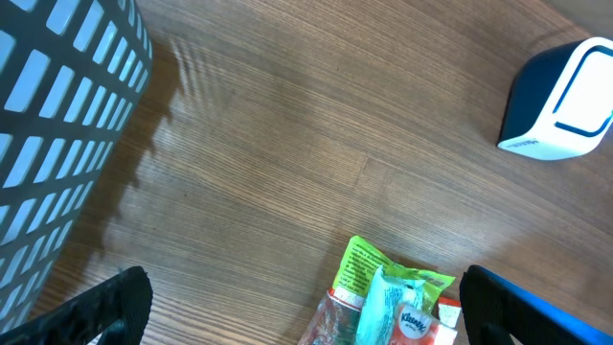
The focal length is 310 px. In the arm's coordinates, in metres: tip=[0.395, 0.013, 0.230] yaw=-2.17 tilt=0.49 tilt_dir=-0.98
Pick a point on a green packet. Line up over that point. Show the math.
Green packet: pixel (362, 260)
Where the gripper would land: (262, 202)
Gap right in the image ≈ 0.105 m
Gap up in the image ≈ -0.060 m
Image right, in the arm's axes = (cos(yaw), sin(yaw)) = (cos(-2.17), sin(-2.17)) = (-0.564, -0.826)
Image up, in the arm's axes = (-sin(yaw), cos(yaw)) = (0.826, -0.564)
Move = gap right × image right + gap up × image up = 0.105 × (-0.564, -0.826) + (-0.060) × (0.826, -0.564) = (-0.109, -0.053) m
Goal = tip + move = (0.395, 0.013) + (-0.109, -0.053) = (0.286, -0.040) m
Length of the move = √((-0.109)² + (-0.053)²) = 0.121 m
Lined up before moving (within 0.02 m)? 0.121 ≥ 0.02, so no
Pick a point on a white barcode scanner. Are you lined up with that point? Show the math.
White barcode scanner: pixel (556, 125)
Where the gripper would land: (262, 202)
Gap right in the image ≈ 0.304 m
Gap up in the image ≈ 0.087 m
Image right, in the arm's axes = (cos(yaw), sin(yaw)) = (cos(-2.17), sin(-2.17)) = (-0.564, -0.826)
Image up, in the arm's axes = (-sin(yaw), cos(yaw)) = (0.826, -0.564)
Move = gap right × image right + gap up × image up = 0.304 × (-0.564, -0.826) + 0.087 × (0.826, -0.564) = (-0.100, -0.300) m
Goal = tip + move = (0.395, 0.013) + (-0.100, -0.300) = (0.295, -0.287) m
Length of the move = √((-0.100)² + (-0.300)²) = 0.316 m
Lined up (within 0.02 m)? 0.316 ≥ 0.02, so no
